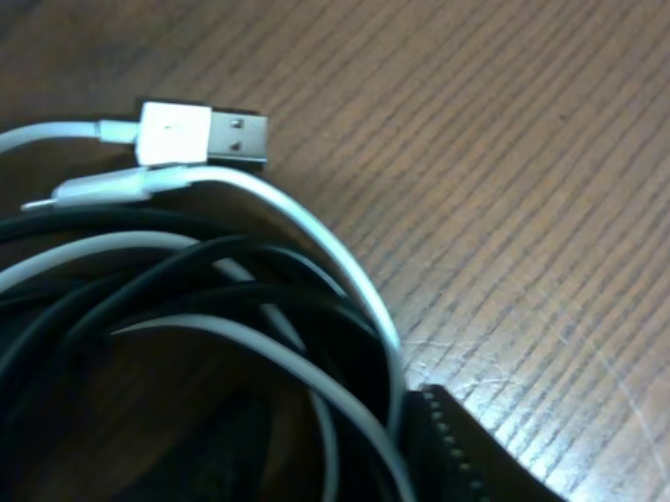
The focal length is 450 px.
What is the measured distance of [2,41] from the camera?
0.306 feet

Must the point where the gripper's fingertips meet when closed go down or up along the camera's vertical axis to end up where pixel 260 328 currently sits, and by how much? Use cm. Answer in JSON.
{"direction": "up", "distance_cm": 1.8}

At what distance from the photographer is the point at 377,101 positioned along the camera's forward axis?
106 millimetres

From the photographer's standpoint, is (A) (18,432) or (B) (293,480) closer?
(B) (293,480)

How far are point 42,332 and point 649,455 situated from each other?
0.143m

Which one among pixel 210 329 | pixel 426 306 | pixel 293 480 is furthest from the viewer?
pixel 426 306

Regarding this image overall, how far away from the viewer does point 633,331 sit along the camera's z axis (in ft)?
0.378

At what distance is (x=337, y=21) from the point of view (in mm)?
105

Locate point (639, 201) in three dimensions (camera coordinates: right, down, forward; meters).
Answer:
(0.080, -0.013, 0.117)

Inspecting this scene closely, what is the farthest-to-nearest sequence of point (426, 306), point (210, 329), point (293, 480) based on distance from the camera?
point (426, 306) > point (210, 329) > point (293, 480)

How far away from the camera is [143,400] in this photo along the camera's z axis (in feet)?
0.303

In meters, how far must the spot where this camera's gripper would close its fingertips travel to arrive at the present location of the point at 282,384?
0.012

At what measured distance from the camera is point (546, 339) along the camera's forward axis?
11.1 centimetres

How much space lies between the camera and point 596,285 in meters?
0.114

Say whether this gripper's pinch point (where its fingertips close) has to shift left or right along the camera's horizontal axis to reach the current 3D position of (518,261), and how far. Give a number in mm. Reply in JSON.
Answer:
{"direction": "right", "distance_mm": 45}

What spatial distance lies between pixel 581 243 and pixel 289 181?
0.075m

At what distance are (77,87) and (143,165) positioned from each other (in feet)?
0.071

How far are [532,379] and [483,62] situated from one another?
0.259ft

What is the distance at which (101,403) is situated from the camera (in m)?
0.091

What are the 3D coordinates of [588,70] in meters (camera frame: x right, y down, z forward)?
(0.066, -0.047, 0.116)

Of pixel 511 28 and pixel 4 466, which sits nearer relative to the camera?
pixel 4 466

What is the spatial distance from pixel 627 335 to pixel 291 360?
0.289 ft

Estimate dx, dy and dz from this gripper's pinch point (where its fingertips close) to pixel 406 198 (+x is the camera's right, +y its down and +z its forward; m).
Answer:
(0.017, -0.046, 0.011)

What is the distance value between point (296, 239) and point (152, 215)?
30mm

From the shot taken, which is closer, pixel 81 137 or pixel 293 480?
pixel 293 480

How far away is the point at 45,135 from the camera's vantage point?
93mm

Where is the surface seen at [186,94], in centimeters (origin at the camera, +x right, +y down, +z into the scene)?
(-3.2, -3.4, 9.9)
